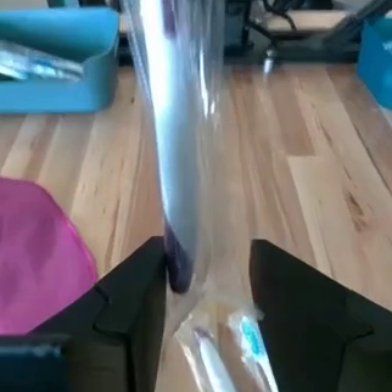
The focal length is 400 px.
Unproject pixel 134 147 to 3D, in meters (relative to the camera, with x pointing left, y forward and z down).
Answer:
(0.070, 0.445, -0.055)

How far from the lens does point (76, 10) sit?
0.51 meters

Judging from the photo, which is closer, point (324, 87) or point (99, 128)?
point (99, 128)

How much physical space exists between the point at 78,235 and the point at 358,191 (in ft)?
0.91

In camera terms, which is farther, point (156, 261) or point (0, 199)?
point (0, 199)

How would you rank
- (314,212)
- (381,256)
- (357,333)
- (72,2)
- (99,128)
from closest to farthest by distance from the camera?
1. (357,333)
2. (381,256)
3. (314,212)
4. (99,128)
5. (72,2)

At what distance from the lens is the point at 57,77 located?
45.9cm

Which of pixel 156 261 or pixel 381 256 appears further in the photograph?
pixel 381 256

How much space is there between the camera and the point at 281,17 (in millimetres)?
654

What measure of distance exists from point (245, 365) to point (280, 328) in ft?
0.71

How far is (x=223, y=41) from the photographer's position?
1.720 ft

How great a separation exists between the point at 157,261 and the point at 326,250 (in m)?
0.29

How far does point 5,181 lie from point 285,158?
0.29 m

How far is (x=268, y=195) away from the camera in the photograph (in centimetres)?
39.7

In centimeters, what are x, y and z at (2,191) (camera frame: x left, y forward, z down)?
(18.7, 37.1, -0.4)

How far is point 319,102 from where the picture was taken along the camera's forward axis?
512 millimetres

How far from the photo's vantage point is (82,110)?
481 millimetres

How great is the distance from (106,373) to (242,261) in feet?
0.99

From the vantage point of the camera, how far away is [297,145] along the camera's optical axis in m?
0.45

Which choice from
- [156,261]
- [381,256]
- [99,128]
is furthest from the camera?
[99,128]

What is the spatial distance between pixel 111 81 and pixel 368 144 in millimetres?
313

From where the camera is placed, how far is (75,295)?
0.31 m

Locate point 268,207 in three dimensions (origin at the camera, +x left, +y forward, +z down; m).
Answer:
(-0.069, 0.385, 0.011)
